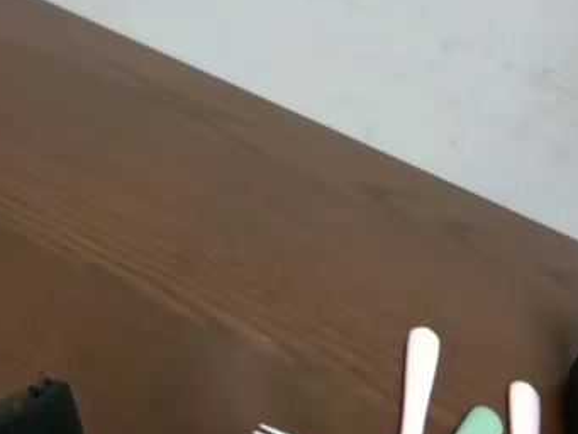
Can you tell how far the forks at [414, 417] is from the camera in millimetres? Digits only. 329
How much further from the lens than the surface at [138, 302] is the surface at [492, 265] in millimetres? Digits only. 167
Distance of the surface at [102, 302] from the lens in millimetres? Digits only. 326
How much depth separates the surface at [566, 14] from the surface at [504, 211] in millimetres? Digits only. 119
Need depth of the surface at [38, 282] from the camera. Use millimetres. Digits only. 324
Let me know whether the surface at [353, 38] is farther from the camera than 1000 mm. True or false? False.
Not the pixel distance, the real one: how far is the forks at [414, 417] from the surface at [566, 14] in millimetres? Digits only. 389
